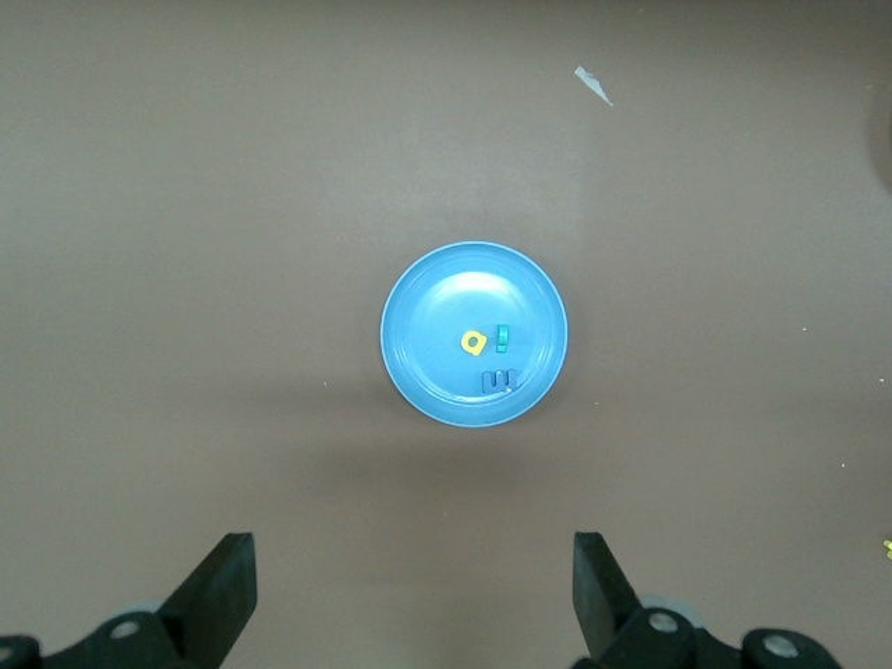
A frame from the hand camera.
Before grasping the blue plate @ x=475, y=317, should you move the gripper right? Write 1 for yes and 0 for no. 1
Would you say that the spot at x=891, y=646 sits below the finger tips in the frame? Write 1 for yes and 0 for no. 1
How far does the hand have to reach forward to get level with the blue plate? approximately 0.43 meters
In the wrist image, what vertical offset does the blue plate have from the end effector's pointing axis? up by 0.05 meters
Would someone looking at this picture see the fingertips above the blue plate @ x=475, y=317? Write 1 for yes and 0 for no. 0
